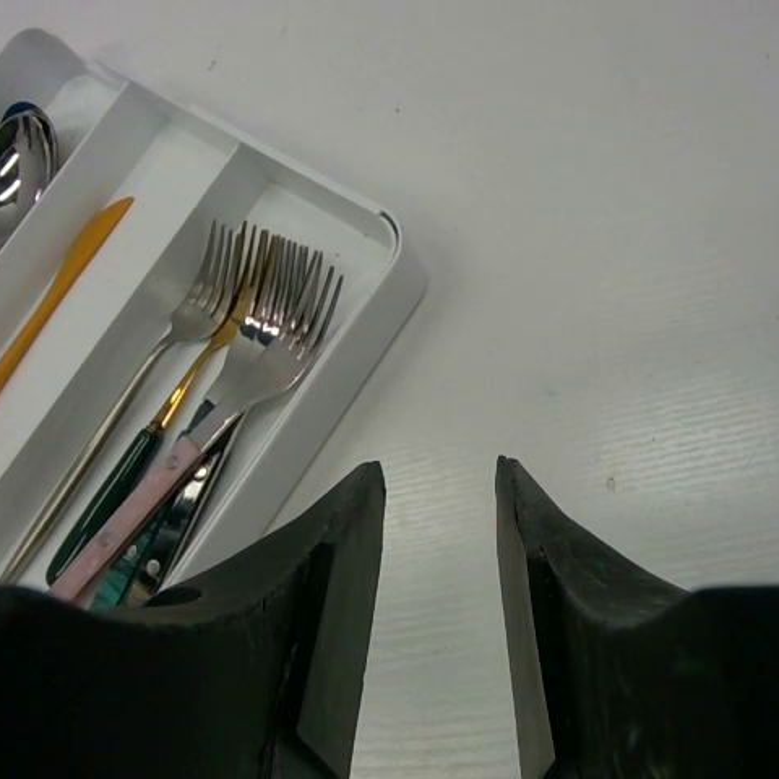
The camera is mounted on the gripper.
Input: side-to-side offset of the spoon near x=20, y=169 from fingertips
Output: left: 22.2 cm
Input: Measured only along the gripper's pointing direction, how far away from the fingertips is the spoon near x=20, y=169?
Output: roughly 22.0 cm
